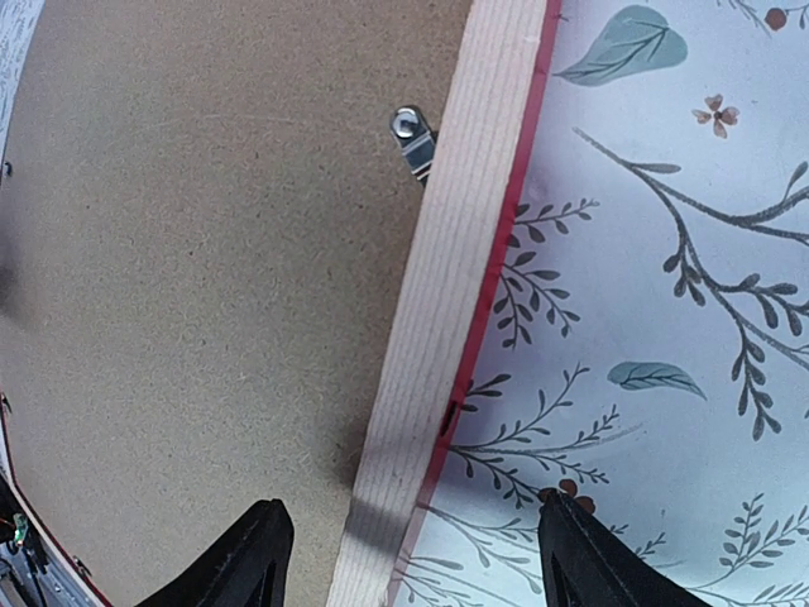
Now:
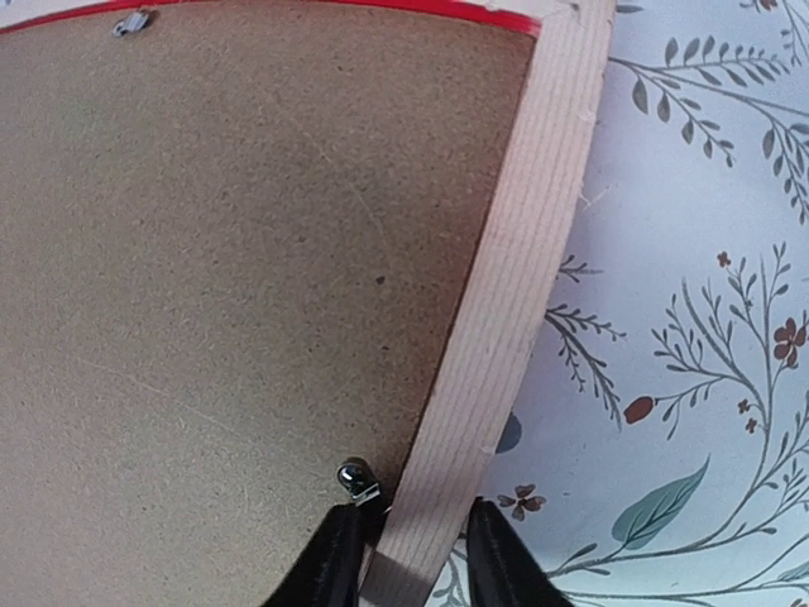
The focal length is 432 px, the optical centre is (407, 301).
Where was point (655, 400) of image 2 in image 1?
[785, 11]
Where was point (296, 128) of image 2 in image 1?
out of view
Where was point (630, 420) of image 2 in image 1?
[773, 28]
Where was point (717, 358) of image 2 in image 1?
out of view
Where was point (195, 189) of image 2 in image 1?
out of view
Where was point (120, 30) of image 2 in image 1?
out of view
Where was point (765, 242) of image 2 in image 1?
out of view
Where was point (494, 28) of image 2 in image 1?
out of view
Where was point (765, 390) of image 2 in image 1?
out of view
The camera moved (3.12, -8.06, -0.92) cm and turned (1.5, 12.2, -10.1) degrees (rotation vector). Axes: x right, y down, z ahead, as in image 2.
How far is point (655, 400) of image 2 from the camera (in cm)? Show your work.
Same point in image 1: (785, 11)
Lens distortion: too large to triangulate
Estimated depth ≈ 9.4 cm
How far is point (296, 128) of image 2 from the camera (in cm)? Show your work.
Same point in image 1: out of view, so can't triangulate
Estimated depth ≈ 10.0 cm
